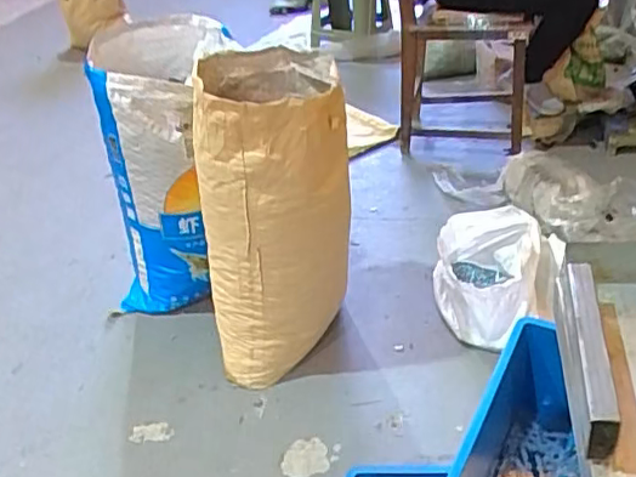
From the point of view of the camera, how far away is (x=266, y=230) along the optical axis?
1.460 m

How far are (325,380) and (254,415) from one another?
0.611ft

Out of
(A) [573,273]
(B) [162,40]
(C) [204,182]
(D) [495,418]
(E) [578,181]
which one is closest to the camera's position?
(A) [573,273]

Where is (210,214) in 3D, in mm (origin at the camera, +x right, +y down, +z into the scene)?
(-234, -53, 1525)

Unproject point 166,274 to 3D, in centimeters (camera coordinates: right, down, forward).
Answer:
(-39.9, 9.6, 186.2)

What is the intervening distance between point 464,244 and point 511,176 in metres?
0.576

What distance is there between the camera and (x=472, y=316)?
1739 millimetres

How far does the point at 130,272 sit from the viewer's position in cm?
208.8

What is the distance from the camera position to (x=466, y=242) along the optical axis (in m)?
1.935

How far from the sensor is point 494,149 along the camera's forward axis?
281.1cm

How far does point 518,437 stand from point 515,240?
76.1cm

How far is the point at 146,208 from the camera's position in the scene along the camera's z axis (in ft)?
5.609

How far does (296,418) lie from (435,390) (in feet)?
1.100

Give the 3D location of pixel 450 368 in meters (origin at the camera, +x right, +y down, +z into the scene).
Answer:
(0.333, 0.326, 1.707)

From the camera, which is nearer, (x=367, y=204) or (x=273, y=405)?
(x=273, y=405)

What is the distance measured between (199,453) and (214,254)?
0.455m

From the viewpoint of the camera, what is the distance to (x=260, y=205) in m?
1.425

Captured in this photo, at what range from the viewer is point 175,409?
1.733 meters

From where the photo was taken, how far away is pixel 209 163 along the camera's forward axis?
4.731 feet

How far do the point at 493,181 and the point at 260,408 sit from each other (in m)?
1.267

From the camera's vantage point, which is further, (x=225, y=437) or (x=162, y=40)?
(x=162, y=40)

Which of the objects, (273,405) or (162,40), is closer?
(273,405)

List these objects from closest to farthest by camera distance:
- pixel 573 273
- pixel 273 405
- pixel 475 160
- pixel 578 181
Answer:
1. pixel 573 273
2. pixel 273 405
3. pixel 578 181
4. pixel 475 160
